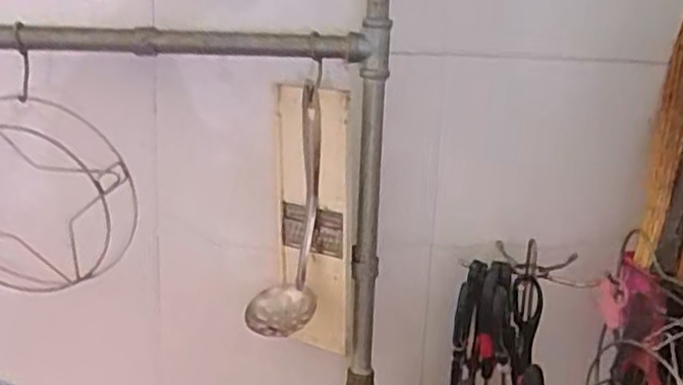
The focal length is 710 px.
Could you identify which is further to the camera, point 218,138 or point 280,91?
point 218,138

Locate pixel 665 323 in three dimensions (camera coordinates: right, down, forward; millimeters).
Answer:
(281, 114, 617)

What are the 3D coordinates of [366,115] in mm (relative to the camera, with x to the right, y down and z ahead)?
(25, -74, 689)

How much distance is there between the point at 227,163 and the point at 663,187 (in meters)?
0.45

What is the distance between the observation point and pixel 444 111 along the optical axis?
100.1 cm

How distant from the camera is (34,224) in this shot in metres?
0.69

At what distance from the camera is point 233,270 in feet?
2.63

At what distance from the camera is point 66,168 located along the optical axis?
2.102 ft

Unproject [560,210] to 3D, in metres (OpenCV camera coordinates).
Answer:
(0.383, 0.031, 1.243)

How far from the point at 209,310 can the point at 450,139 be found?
482 mm

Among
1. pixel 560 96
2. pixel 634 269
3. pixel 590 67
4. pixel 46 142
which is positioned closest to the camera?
pixel 46 142

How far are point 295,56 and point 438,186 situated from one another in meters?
0.70

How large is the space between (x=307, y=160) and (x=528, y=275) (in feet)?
0.84

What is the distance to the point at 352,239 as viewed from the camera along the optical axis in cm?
72.7

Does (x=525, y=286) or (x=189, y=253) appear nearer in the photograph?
(x=525, y=286)

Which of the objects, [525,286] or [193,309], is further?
[193,309]

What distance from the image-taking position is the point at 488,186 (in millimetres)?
1254

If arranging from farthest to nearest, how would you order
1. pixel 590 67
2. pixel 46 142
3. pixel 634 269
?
pixel 590 67
pixel 634 269
pixel 46 142

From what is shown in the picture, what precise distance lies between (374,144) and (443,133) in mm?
411

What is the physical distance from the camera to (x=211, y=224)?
0.79 metres

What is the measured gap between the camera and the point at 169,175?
78.6 cm

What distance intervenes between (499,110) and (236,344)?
45.6 cm

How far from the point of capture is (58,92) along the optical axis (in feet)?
2.42
